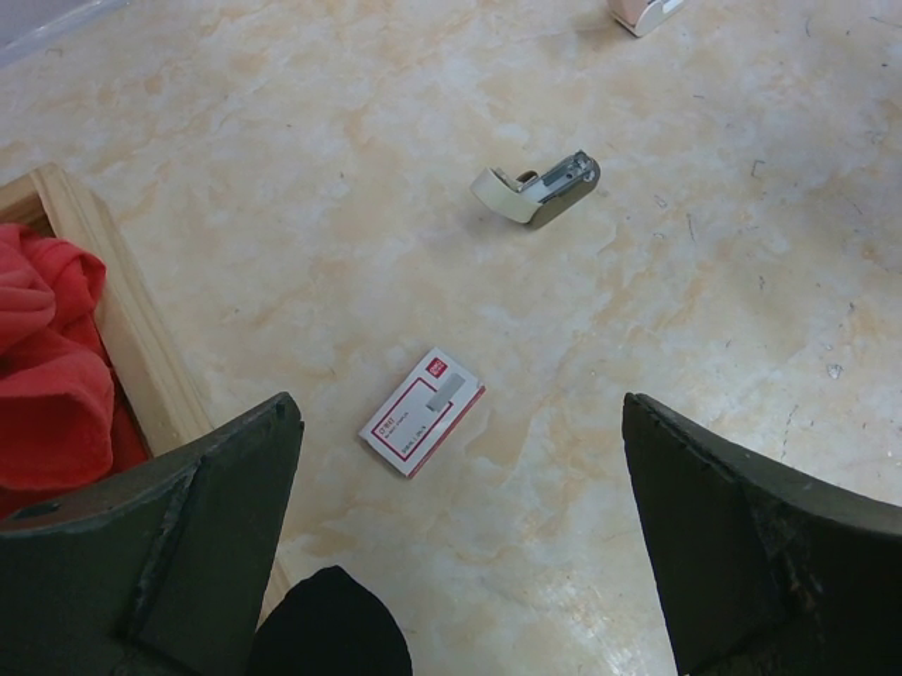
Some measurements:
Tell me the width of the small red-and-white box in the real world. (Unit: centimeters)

4.0 centimetres

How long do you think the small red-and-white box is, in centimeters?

6.9 centimetres

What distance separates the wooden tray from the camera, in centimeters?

31.2 centimetres

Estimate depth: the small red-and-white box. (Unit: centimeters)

31.6 centimetres

